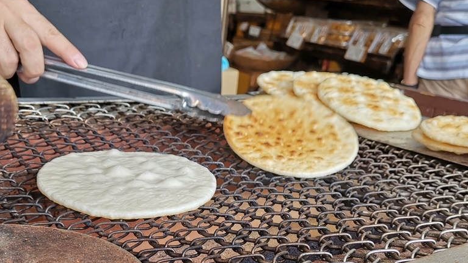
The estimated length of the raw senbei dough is 135 mm.
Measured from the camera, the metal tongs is 550 mm away.
